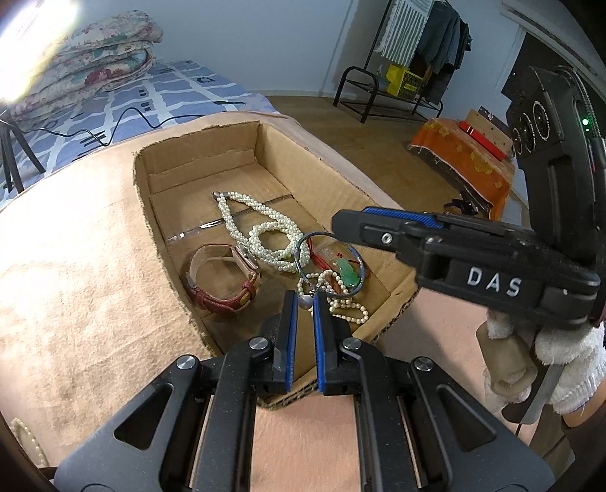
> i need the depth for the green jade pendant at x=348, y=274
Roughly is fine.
about 21 centimetres
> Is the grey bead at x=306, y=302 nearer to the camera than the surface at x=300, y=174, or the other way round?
the grey bead at x=306, y=302
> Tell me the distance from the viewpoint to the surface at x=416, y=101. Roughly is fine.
about 197 centimetres
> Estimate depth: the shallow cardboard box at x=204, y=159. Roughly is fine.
about 25 centimetres
